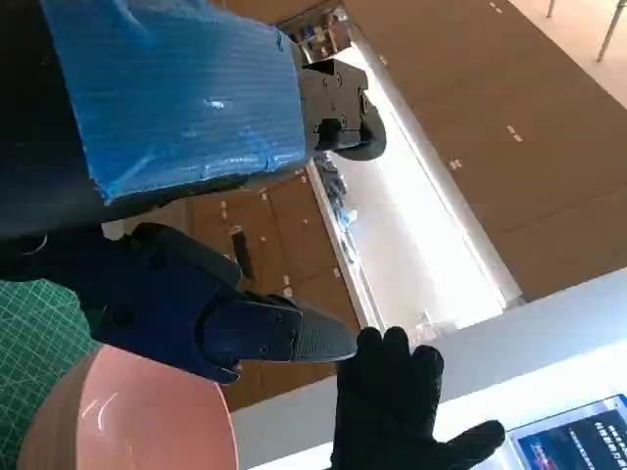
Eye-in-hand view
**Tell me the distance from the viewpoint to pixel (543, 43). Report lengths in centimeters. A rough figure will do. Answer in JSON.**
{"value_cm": 210}

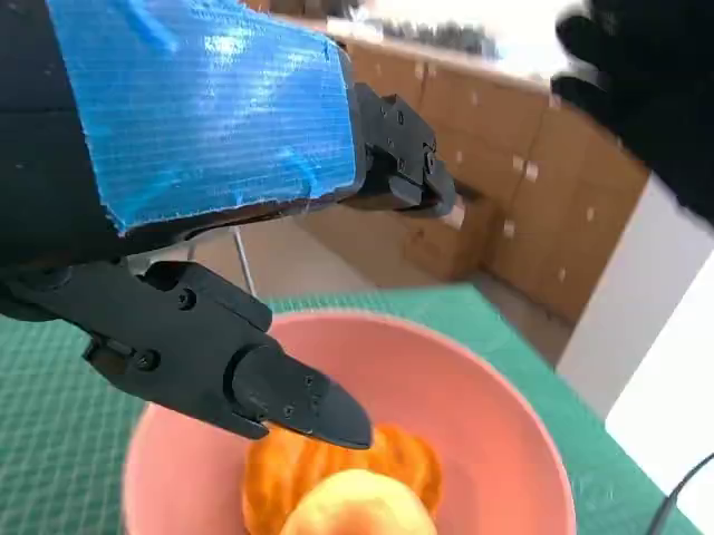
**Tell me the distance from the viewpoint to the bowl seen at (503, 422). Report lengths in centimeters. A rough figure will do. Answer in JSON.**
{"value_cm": 24}

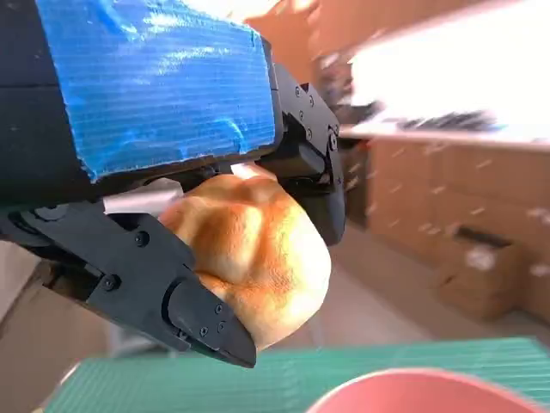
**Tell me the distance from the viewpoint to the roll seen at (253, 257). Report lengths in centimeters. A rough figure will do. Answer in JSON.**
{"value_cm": 12}

